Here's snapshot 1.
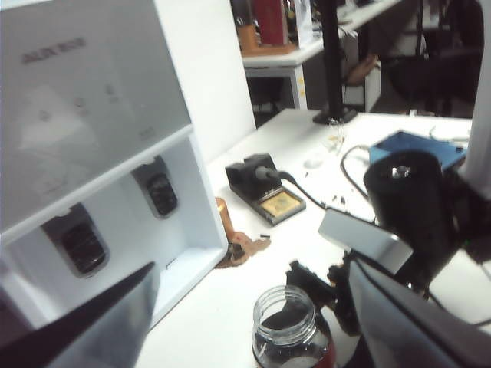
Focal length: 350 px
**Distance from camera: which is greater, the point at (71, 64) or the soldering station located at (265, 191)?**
soldering station located at (265, 191)

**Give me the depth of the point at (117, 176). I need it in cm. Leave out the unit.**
35

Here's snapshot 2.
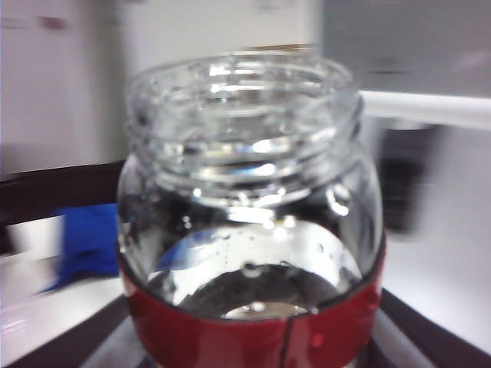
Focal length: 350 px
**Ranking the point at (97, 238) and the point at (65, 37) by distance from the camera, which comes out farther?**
point at (65, 37)

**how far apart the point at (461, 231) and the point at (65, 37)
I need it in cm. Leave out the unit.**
343

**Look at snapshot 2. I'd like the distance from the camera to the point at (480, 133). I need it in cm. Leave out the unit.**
18

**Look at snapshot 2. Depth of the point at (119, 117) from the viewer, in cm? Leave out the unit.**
340

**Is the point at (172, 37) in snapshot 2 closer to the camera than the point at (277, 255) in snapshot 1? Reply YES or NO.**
NO

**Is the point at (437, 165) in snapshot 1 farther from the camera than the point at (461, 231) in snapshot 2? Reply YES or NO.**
YES

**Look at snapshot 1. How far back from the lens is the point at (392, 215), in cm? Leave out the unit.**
28

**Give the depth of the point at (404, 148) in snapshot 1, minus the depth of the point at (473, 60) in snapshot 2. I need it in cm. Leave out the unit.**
42

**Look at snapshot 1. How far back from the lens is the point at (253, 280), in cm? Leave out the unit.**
48

